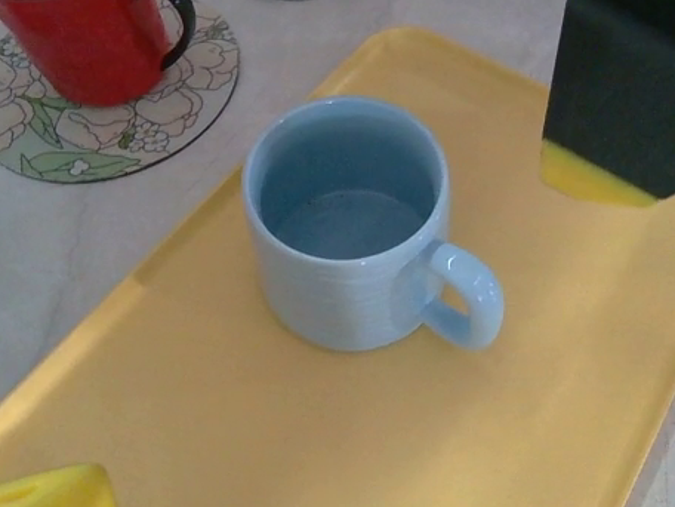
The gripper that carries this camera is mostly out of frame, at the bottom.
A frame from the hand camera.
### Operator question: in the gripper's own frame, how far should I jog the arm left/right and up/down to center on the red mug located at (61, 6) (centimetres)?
Left 18.2 centimetres / up 6.6 centimetres.

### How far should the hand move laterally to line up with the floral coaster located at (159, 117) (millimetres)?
Left 157 millimetres.

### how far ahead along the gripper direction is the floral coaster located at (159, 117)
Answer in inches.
12.5 inches.

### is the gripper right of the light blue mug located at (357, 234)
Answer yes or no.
Yes.

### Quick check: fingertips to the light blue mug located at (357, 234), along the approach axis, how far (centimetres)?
23.7 centimetres.

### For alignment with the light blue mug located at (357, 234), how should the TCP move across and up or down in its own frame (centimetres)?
Left 2.4 centimetres / down 5.2 centimetres.

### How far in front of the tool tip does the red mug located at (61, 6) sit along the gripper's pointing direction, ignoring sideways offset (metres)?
0.274 metres.

